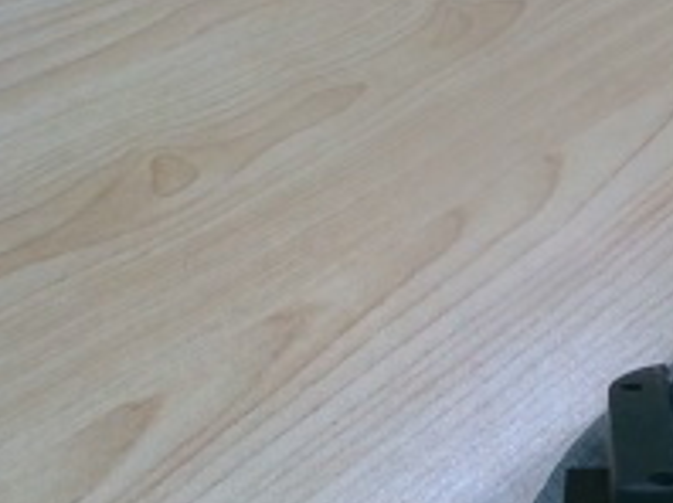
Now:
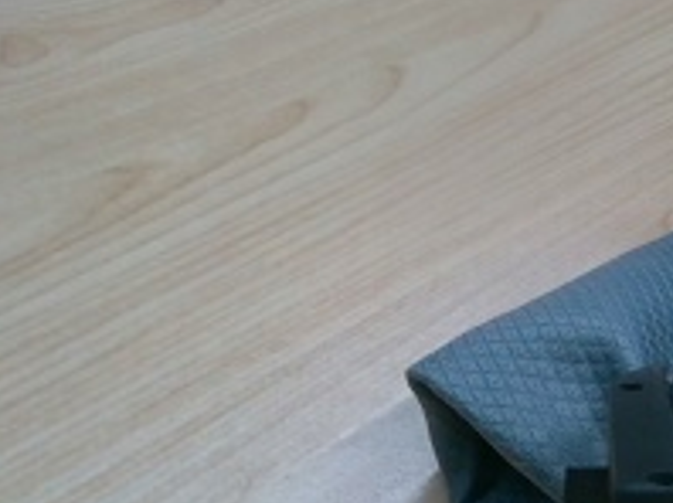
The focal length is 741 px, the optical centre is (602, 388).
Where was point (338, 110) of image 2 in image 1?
[497, 218]
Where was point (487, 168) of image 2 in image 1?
[665, 281]
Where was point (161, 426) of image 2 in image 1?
out of view
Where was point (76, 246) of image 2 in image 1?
[246, 420]
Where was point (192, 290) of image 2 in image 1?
[368, 469]
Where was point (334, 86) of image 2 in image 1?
[490, 187]
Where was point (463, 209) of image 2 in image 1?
[646, 339]
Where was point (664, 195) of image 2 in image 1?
out of view
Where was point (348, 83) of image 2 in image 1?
[504, 181]
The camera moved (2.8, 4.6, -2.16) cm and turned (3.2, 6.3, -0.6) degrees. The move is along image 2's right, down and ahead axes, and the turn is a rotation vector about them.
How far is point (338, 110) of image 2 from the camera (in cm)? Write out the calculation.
In image 1: (497, 218)
Lens distortion: small
With the camera's turn undone = (497, 218) rotated by (-3.2, -6.3, 0.6) degrees = (416, 256)
Disparity in y = 256 - 110 = 146 px
Pixels from centre = 256 - 388 = -132 px
Depth = (focal length · move down - pixels from centre · move ahead) / disparity = (741 · 4.6 - (-132) · (-2.16)) / 146 = (3408.6 - 285.12) / 146 = 3123.48 / 146 = 21.4 cm
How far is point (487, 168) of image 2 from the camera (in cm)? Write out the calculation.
In image 1: (665, 281)
Lens distortion: small
With the camera's turn undone = (665, 281) rotated by (-3.2, -6.3, 0.6) degrees = (584, 324)
Disparity in y = 324 - 168 = 156 px
Pixels from centre = 324 - 388 = -64 px
Depth = (focal length · move down - pixels from centre · move ahead) / disparity = (741 · 4.6 - (-64) · (-2.16)) / 156 = (3408.6 - 138.24) / 156 = 3270.36 / 156 = 21.0 cm
